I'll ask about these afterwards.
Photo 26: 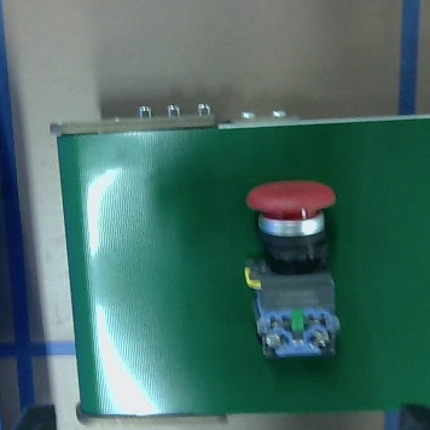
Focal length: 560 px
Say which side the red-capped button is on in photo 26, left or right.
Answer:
Right
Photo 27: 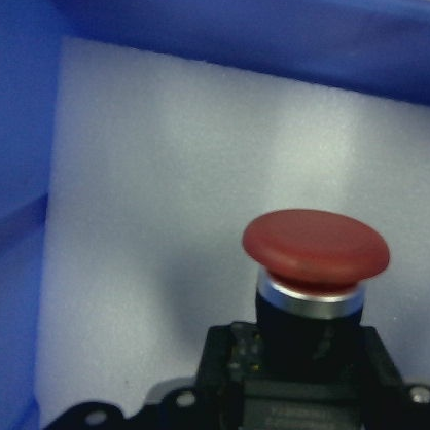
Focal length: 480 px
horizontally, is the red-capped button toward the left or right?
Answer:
Right
